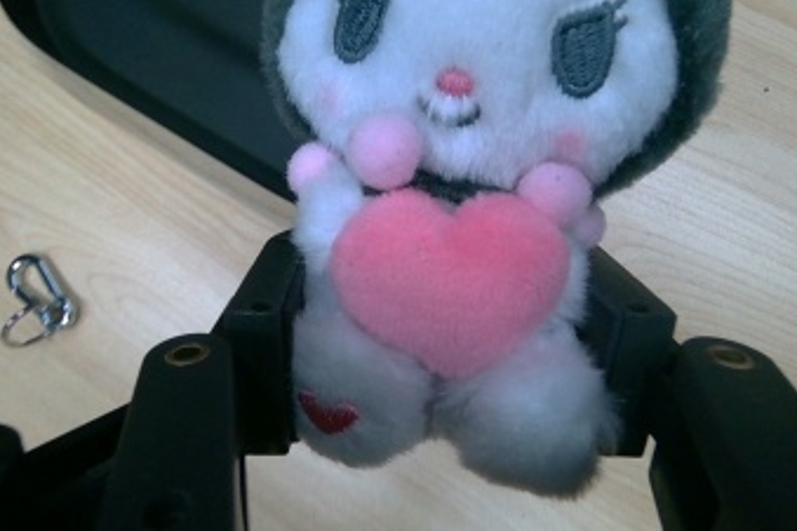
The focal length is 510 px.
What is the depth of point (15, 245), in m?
0.28
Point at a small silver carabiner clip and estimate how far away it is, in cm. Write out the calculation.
Pixel: (50, 306)
Opposite edges: (10, 264), (47, 338)
Size in pixels = √((47 - 10)² + (338 - 264)²) = 83 px
Physical size ≈ 4.5 cm
Distance from the camera = focal length × physical size / size in pixels = 510 × 4.5 / 83 = 27.7 cm
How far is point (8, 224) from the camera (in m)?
0.28
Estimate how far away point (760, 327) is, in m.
0.23
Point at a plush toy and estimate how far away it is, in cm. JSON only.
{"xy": [490, 90], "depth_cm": 5.7}
